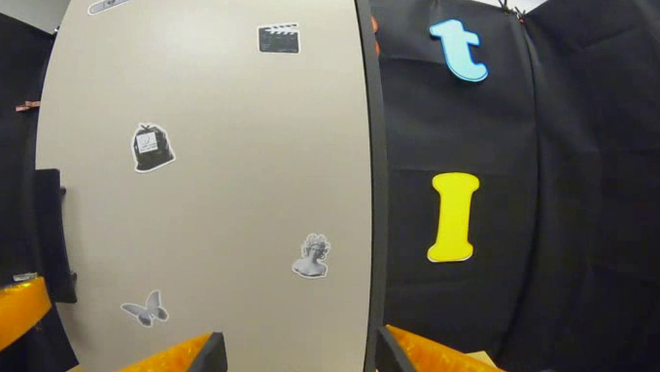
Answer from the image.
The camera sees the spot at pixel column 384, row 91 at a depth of 790 millimetres.
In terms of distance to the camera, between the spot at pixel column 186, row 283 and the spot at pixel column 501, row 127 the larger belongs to the spot at pixel column 501, row 127.
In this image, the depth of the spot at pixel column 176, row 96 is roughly 246 millimetres.
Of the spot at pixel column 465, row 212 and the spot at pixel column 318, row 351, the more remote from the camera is the spot at pixel column 465, row 212.
